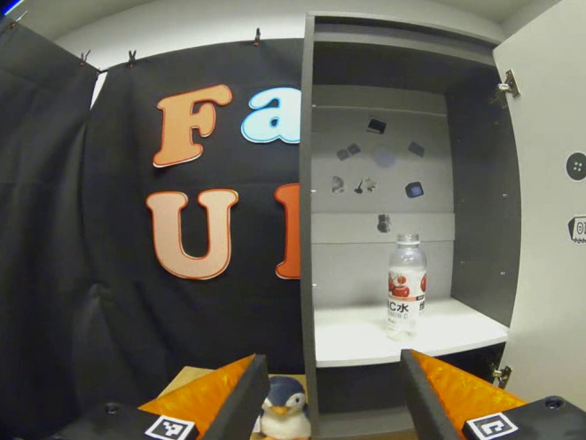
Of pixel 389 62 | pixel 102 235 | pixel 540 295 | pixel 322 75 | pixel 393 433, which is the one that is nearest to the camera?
pixel 540 295

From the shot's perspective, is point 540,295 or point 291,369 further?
point 291,369

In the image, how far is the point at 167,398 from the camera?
91 mm

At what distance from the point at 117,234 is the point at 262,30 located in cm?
105.7

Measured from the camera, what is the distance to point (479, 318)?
43.8cm

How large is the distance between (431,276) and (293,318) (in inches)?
17.39

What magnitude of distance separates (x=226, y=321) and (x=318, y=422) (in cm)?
54.8

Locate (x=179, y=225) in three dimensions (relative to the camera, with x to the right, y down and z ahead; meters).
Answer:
(-0.364, 0.018, 0.863)

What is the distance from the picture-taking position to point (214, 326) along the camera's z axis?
854 mm

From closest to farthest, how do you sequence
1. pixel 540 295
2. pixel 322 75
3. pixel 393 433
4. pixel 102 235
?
pixel 540 295, pixel 393 433, pixel 322 75, pixel 102 235

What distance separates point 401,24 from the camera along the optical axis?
1.183ft

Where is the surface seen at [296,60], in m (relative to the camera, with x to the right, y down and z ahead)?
(-0.013, -0.679, 0.923)

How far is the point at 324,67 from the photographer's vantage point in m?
0.514

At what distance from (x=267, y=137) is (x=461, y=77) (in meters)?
0.608

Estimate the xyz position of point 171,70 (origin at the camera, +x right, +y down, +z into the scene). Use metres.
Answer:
(-0.519, -0.678, 0.928)

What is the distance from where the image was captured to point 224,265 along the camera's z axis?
2.787 ft

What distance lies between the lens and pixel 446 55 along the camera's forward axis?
0.381 meters

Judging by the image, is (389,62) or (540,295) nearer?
(540,295)

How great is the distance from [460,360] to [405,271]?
369 millimetres

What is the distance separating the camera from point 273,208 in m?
0.844

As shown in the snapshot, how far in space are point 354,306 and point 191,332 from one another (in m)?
0.588

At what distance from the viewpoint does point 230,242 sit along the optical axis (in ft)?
2.783

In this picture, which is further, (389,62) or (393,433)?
(389,62)
